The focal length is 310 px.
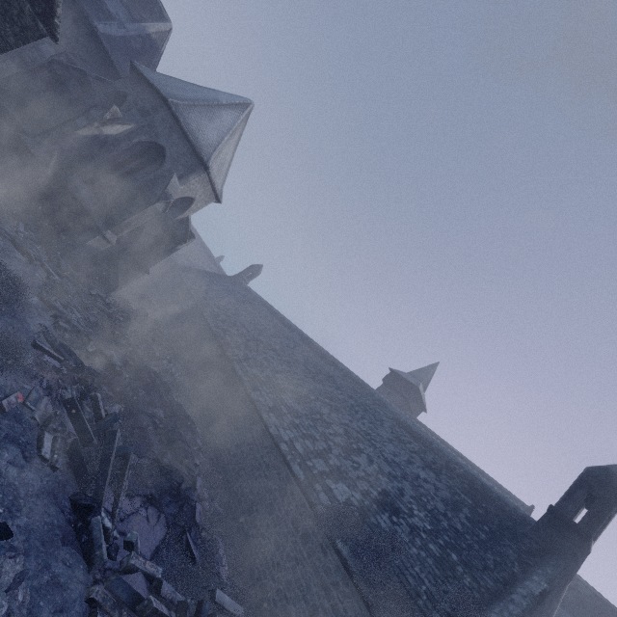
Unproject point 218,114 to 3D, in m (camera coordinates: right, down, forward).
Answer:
(-4.41, -9.51, 15.11)

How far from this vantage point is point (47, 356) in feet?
25.9

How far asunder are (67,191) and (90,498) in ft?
38.7

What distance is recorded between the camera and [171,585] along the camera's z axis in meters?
6.04

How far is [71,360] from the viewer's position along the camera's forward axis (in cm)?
859

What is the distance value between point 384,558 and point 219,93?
2030 cm

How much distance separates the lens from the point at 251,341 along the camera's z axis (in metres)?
22.7

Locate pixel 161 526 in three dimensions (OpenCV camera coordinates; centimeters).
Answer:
(-329, 489, 691)

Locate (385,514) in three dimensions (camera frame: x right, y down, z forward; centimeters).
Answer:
(261, 702, 1052)

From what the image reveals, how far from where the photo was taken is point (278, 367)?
19.5 metres

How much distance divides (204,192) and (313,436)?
13.0 meters

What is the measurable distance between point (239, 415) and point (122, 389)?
6985mm

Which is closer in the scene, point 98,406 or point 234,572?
point 98,406

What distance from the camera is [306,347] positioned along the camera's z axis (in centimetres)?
2581

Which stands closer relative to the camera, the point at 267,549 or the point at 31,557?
the point at 31,557

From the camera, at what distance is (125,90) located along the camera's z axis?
13086 millimetres

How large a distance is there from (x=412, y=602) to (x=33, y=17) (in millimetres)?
15192

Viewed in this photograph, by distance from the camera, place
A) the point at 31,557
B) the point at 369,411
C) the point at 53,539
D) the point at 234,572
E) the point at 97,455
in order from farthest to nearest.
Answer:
the point at 369,411
the point at 234,572
the point at 97,455
the point at 53,539
the point at 31,557

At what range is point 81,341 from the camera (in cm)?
950

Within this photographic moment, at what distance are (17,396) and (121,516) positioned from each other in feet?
10.3

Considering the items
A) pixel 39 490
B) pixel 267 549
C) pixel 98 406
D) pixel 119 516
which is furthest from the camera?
pixel 267 549

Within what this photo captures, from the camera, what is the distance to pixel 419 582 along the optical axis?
27.9 ft

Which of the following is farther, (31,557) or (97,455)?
(97,455)
